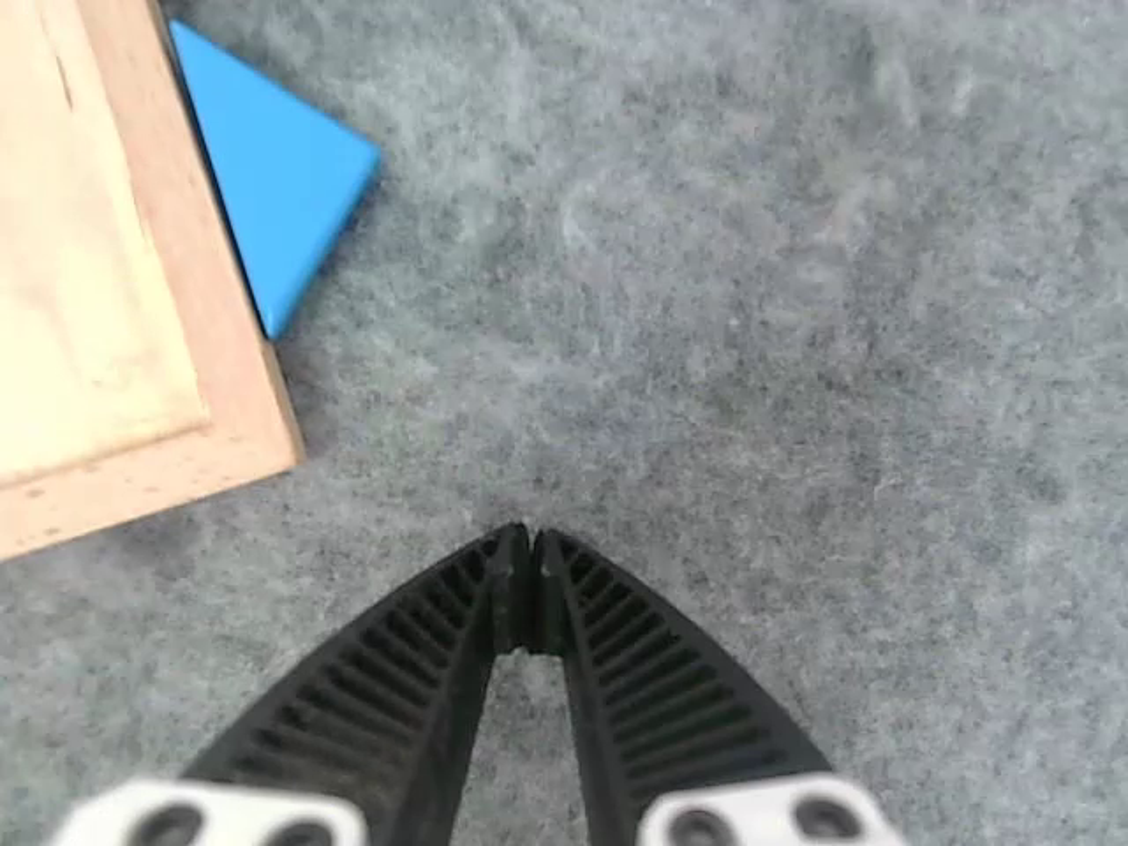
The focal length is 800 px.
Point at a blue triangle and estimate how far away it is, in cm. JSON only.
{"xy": [263, 168], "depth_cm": 12.4}
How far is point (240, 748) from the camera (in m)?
0.081
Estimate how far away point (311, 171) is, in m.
0.126
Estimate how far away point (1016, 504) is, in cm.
15.3
